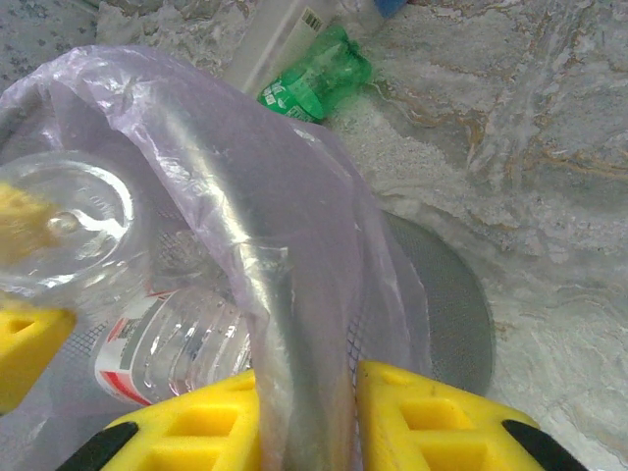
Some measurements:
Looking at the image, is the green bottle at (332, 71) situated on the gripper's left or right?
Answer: Right.
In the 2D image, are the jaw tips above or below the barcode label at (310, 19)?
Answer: Below.
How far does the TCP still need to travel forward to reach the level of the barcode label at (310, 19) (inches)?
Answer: Around 14.7 in.
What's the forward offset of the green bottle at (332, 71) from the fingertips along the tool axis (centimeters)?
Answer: Around 31.6 cm.
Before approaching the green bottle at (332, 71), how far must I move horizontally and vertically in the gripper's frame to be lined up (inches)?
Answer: Right by 0.6 in and up by 2.3 in.
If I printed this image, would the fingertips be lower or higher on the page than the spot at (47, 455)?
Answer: Higher.
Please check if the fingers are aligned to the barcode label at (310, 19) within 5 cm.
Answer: No.
